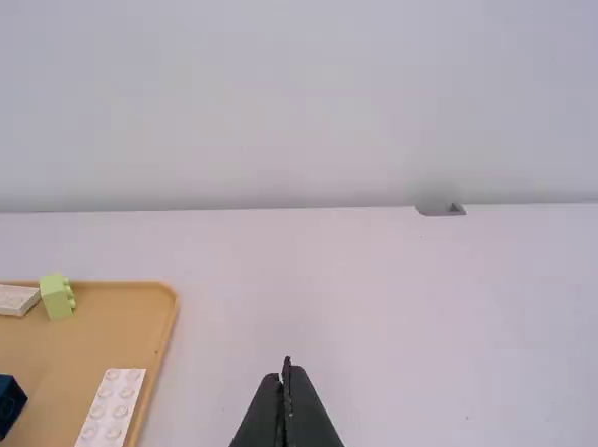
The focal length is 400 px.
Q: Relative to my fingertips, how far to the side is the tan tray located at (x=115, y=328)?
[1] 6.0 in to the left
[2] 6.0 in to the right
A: [1] 6.0 in to the left
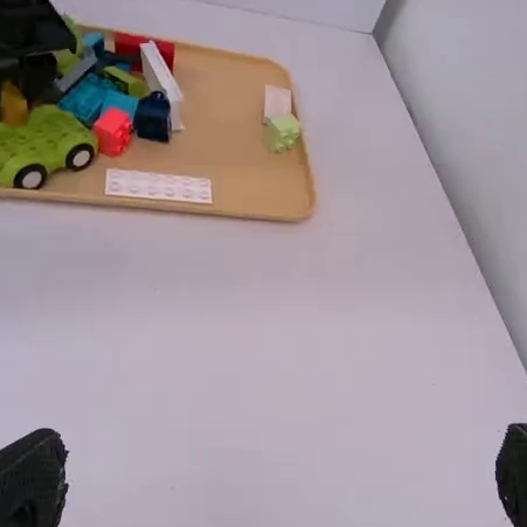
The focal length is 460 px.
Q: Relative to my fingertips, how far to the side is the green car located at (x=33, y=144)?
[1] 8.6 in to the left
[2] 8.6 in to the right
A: [1] 8.6 in to the left
